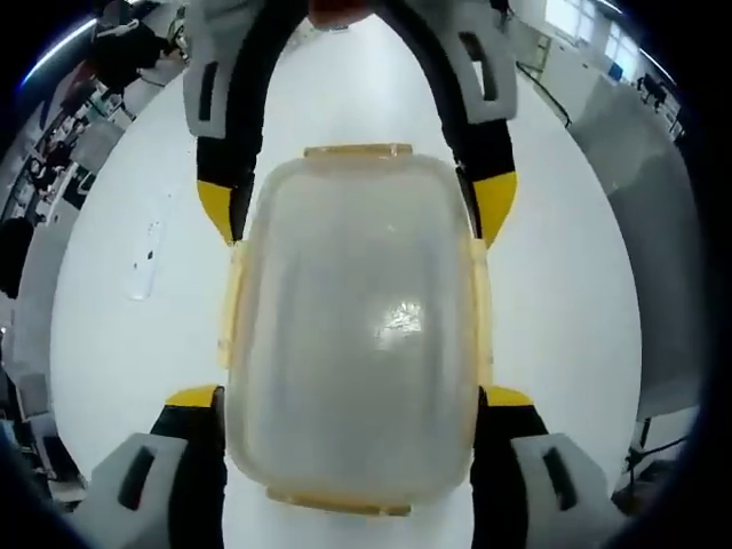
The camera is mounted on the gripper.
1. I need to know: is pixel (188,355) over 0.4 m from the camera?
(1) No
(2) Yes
(1) No
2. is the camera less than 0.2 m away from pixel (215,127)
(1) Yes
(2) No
(1) Yes
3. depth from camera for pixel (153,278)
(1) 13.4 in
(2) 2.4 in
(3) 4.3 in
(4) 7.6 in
(4) 7.6 in
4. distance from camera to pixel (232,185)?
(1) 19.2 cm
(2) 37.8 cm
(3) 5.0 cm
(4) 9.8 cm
(4) 9.8 cm
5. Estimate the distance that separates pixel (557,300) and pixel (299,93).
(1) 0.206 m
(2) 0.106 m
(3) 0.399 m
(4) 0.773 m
(3) 0.399 m
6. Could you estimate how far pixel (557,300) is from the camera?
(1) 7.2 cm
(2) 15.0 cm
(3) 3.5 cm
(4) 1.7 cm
(2) 15.0 cm
